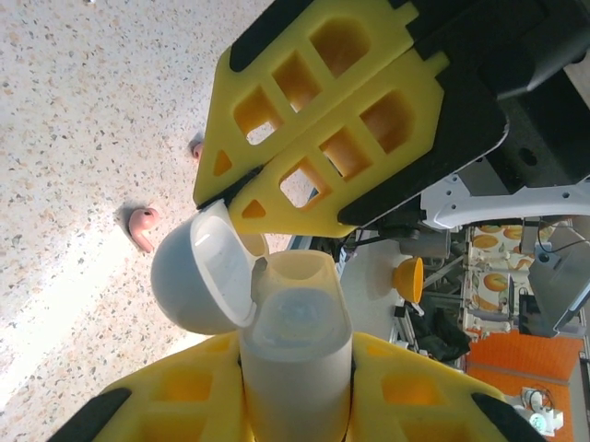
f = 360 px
Prompt: What depth does the camera see the spot at pixel (499, 125) at?
Response: Close to 7.0 centimetres.

Prompt: How far is the spot at pixel (274, 325) from me, looking through this camera?
Response: Roughly 6.7 centimetres from the viewpoint.

Prompt: camera to the spot at pixel (499, 244) longer than camera to the spot at pixel (546, 17)?
Response: Yes.

Prompt: Estimate the camera's range to the spot at pixel (381, 171).
Response: 7.7 centimetres, roughly.

Prompt: What distance is the spot at pixel (527, 88) from the camera at?
Response: That's 6.8 centimetres.

